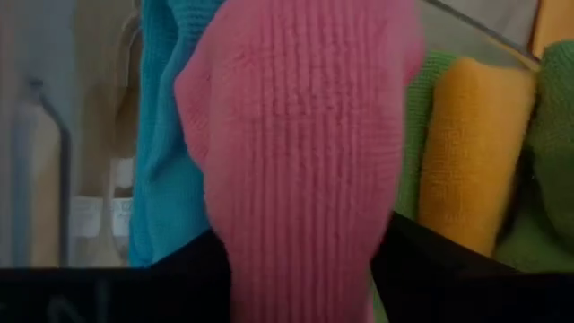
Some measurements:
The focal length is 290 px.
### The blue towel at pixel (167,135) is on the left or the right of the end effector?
Left.

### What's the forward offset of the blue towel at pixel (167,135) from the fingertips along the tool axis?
0.3 in.

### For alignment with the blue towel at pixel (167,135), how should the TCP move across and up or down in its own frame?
Left by 2.2 in / up by 1.1 in.

